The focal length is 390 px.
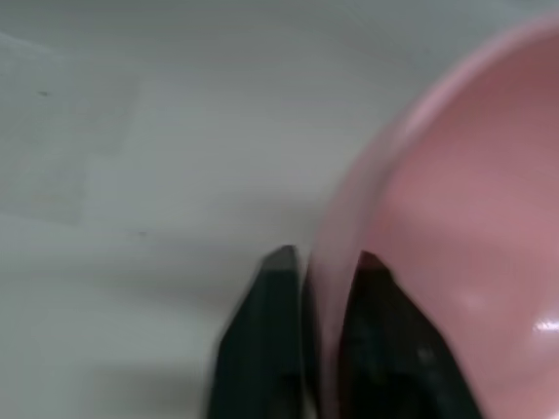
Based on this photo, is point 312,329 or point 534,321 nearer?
point 312,329

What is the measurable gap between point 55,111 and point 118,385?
0.290 ft

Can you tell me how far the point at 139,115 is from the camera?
0.135 m

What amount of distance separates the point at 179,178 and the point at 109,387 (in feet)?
0.221

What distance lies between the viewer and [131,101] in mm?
135

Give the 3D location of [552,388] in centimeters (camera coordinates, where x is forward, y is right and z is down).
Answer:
(13.3, 9.6, 6.3)

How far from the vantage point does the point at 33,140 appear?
120 mm

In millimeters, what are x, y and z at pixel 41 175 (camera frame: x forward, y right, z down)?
(119, -74, -11)

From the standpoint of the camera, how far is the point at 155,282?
11.8cm

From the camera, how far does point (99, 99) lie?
131 mm

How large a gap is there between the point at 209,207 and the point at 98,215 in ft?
0.116

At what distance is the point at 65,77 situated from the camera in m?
0.129

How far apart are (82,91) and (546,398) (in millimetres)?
192

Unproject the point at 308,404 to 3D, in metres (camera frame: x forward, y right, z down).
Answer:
(0.062, 0.005, 0.032)

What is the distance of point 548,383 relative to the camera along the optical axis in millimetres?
134

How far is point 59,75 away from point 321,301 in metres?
0.118

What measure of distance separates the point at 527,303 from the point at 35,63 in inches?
7.36

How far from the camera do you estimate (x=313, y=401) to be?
6.4 cm

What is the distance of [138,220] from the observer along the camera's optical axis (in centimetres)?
12.4

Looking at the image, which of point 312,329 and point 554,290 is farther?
point 554,290
